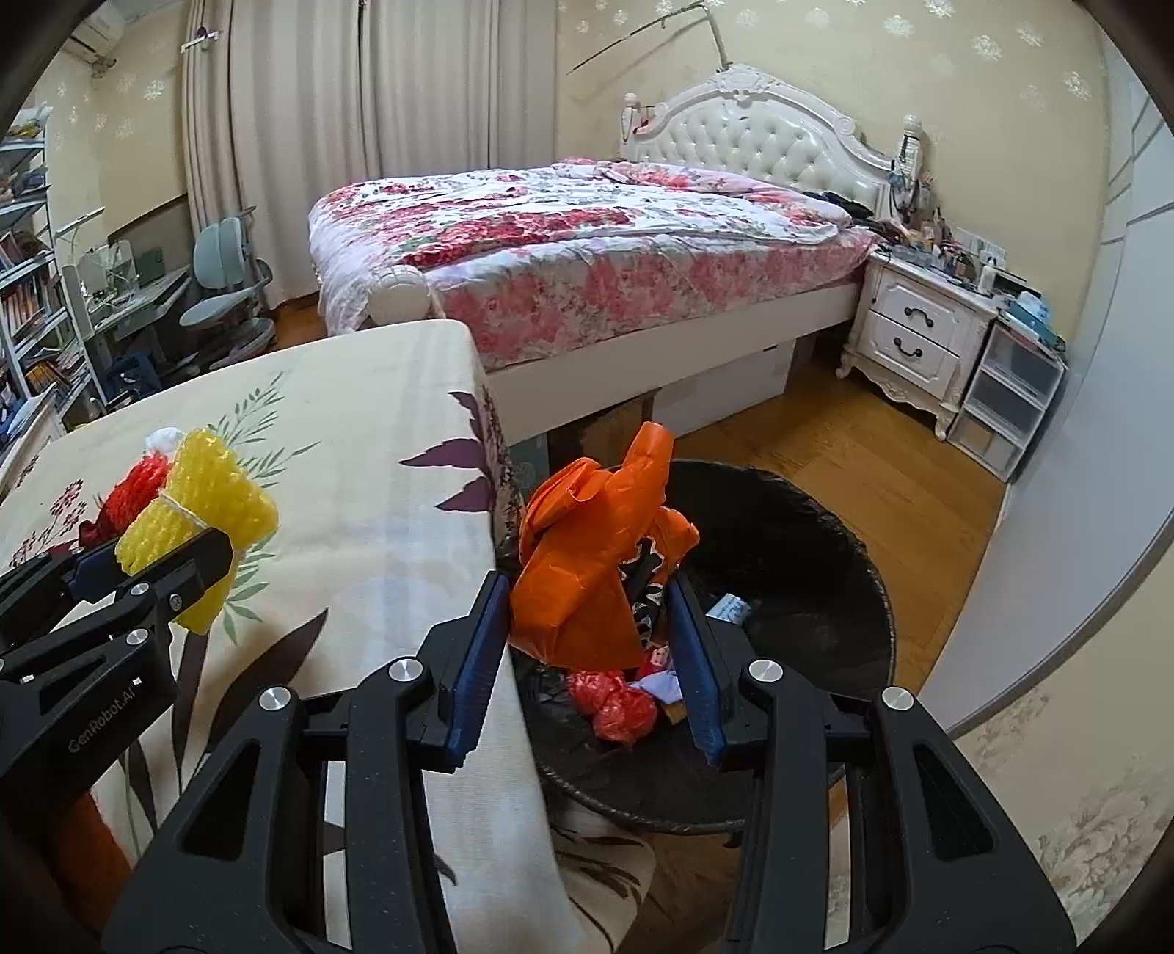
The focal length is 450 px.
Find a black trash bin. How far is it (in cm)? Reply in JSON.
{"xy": [828, 528], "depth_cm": 30.7}
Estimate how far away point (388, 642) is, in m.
0.169
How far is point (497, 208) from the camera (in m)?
0.868
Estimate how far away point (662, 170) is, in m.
1.558
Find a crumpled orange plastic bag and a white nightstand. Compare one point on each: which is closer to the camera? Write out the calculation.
Crumpled orange plastic bag: pixel (587, 557), depth: about 10.7 cm
White nightstand: pixel (926, 344), depth: about 125.2 cm
Compare the depths: 10.7 < 125.2
Closer: crumpled orange plastic bag
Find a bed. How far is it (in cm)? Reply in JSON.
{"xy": [571, 241], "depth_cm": 74.4}
